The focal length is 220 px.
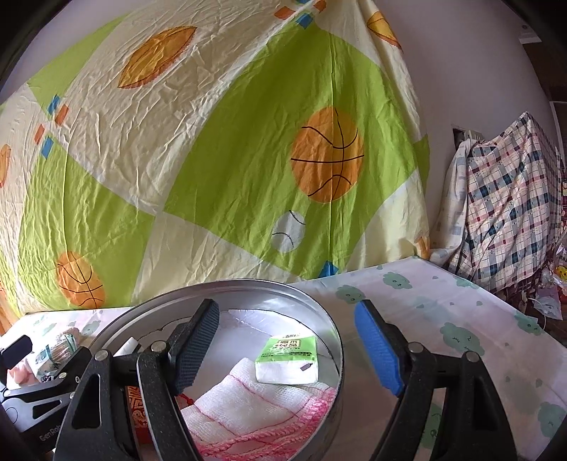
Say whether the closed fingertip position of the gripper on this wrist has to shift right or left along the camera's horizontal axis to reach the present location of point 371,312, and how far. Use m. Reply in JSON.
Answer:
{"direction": "right", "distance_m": 0.040}

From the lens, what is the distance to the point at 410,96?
0.992 feet

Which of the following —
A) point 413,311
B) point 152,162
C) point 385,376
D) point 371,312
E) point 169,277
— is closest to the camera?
point 385,376

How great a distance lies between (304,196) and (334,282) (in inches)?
6.20

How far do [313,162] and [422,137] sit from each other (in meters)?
0.24

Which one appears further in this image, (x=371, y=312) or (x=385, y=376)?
(x=371, y=312)

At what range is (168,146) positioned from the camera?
27.6 cm

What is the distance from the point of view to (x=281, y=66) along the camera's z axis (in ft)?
0.91

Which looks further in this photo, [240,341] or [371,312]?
[240,341]

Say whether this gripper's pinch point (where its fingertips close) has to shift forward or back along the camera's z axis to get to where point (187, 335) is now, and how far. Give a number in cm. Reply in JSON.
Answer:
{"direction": "back", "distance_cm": 5.1}

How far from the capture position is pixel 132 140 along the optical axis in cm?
25.5

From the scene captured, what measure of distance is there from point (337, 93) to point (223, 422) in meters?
0.45

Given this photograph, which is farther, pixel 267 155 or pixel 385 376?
pixel 267 155

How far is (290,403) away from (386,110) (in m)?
0.44

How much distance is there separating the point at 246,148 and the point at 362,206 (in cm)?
22.7

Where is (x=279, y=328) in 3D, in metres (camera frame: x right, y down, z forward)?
(-0.008, 0.107, 0.262)

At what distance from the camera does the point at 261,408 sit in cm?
12.4

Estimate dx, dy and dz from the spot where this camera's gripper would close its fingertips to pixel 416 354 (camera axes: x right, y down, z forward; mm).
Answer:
(48, 5, -66)

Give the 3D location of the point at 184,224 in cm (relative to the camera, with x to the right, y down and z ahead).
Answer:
(-17.0, -3.3, 33.5)

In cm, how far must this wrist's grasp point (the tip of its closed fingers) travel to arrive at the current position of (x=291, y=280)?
26.7

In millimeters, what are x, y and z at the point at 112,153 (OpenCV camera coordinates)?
(-285, -149, 250)

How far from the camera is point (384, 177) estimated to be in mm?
360

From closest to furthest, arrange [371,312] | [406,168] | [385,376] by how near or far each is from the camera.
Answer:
[385,376], [371,312], [406,168]

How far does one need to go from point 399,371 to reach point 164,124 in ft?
1.26

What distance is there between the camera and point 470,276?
37.7cm

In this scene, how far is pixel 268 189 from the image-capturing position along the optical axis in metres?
0.35

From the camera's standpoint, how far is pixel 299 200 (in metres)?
0.36
